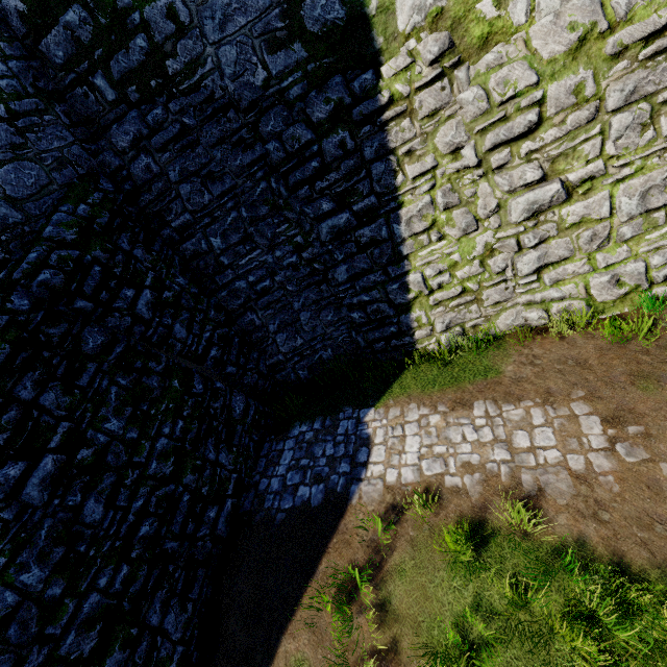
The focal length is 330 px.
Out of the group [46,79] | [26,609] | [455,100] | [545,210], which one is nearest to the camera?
[26,609]

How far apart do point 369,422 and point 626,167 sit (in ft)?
20.9

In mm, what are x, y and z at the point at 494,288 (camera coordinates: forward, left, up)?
(6871, -3317, 934)

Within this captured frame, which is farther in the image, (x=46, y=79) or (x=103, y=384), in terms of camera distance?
(x=46, y=79)

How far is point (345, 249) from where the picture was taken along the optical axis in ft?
23.4

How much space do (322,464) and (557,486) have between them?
394 cm

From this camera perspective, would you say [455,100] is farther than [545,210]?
No

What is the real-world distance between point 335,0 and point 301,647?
9.56 meters

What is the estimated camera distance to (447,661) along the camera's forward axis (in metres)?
3.77

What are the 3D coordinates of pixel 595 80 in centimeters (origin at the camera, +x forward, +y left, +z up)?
(507, -398, 384)

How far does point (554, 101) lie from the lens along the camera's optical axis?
5.23 metres

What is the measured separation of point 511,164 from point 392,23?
2.98 m

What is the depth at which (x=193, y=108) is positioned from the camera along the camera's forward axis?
21.2ft

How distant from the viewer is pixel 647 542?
12.9ft

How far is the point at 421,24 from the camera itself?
17.3ft

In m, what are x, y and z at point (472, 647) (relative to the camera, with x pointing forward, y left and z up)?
(4.06, -1.69, -3.82)

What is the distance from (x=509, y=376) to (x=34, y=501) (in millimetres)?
7701

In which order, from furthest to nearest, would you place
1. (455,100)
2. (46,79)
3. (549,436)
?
(46,79) → (455,100) → (549,436)

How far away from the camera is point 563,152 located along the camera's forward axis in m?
5.59

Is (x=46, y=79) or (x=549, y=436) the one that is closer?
(x=549, y=436)

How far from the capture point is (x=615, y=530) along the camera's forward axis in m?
4.13

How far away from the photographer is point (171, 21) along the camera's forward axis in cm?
573

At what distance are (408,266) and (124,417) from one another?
19.6 ft
